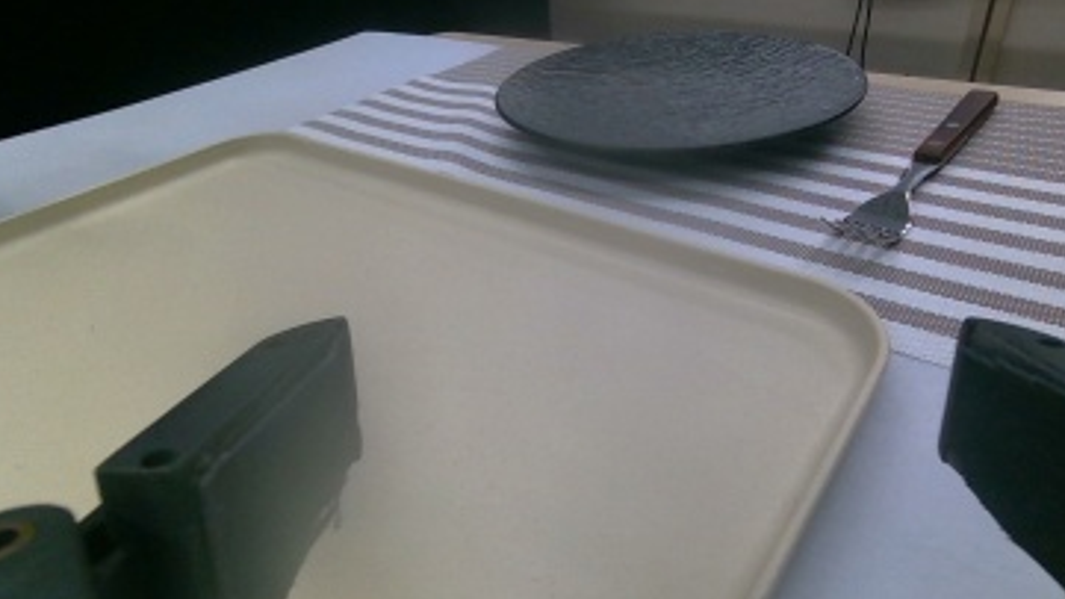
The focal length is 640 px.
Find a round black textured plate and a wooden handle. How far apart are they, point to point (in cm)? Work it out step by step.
Round black textured plate: pixel (656, 92), depth ≈ 39.8 cm
Wooden handle: pixel (975, 107), depth ≈ 33.4 cm
Gap across the image ≈ 16.3 cm
Depth gap = 39.8 - 33.4 = 6.4 cm
Straight-line distance = sqrt(gap across the image^2 + depth gap^2) = sqrt(16.3^2 + 6.4^2) = 17.5 cm
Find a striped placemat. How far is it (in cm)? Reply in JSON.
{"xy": [1013, 255], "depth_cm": 23.6}
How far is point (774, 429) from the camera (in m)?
0.172
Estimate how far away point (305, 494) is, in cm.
7.4
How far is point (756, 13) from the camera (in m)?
1.448
